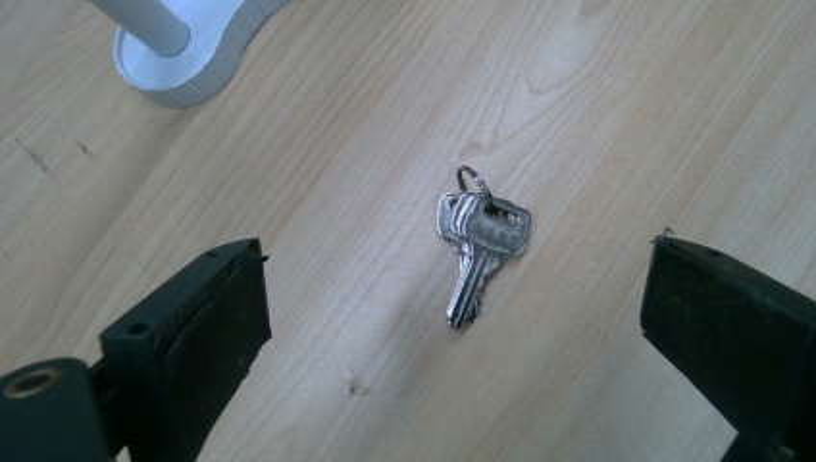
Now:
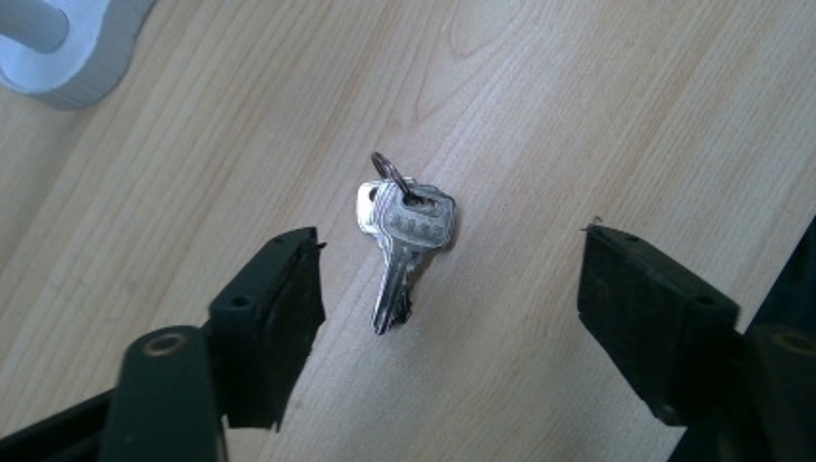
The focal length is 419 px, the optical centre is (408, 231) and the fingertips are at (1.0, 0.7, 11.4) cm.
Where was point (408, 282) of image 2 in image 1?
[483, 284]
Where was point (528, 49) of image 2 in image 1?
[597, 91]
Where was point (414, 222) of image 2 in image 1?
[493, 230]
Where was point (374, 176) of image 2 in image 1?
[455, 187]
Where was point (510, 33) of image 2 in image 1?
[582, 77]
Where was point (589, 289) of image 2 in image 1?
[659, 306]
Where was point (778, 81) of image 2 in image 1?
out of view
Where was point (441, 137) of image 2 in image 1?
[517, 160]
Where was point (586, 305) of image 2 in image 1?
[653, 322]
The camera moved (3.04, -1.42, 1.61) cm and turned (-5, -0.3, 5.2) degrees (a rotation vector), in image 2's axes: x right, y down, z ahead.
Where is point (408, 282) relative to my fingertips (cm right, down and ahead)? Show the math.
In image 1: (483, 284)
Lens distortion: small
With the camera's turn undone = (483, 284) rotated by (5, 0.3, -5.2) degrees = (488, 240)
Disparity in x = 488 − 408 = 80 px
Pixels from centre = 488 − 408 = 80 px
Depth = (focal length × move right − pixels from centre × move ahead) ÷ disparity = (419 × 3.04 − 80 × 1.61) ÷ 80 = (1273.76 − 128.8) ÷ 80 = 1144.96 ÷ 80 = 14.3 cm
Right of the camera = (x − centre x) × depth ÷ focal length = (408 − 408) × 14.3 ÷ 419 = 0.0 cm
Down from the camera = (y − centre y) × depth ÷ focal length = (282 − 231) × 14.3 ÷ 419 = 1.7 cm
Offset = (right, down, depth) − fingertips = (0.0, 1.7, 14.3) − (1.0, 0.7, 11.4) = (-1.0, 1.0, 2.9) cm
Is that point where the fingertips would close? no
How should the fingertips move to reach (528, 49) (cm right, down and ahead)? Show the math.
In image 1: (597, 91)
Lens distortion: small
With the camera's turn undone = (597, 91) rotated by (5, 0.3, -5.2) degrees = (591, 31)
Disparity in x = 591 − 528 = 63 px
Pixels from centre = 591 − 408 = 183 px
Depth = (focal length × move right − pixels from centre × move ahead) ÷ disparity = (419 × 3.04 − 183 × 1.61) ÷ 63 = (1273.76 − 294.63) ÷ 63 = 979.13 ÷ 63 = 15.5 cm
Right of the camera = (x − centre x) × depth ÷ focal length = (528 − 408) × 15.5 ÷ 419 = 4.4 cm
Down from the camera = (y − centre y) × depth ÷ focal length = (49 − 231) × 15.5 ÷ 419 = -6.7 cm
Offset = (right, down, depth) − fingertips = (4.4, -6.7, 15.5) − (1.0, 0.7, 11.4) = (3.4, -7.4, 4.1) cm
Is that point where the fingertips would close? no
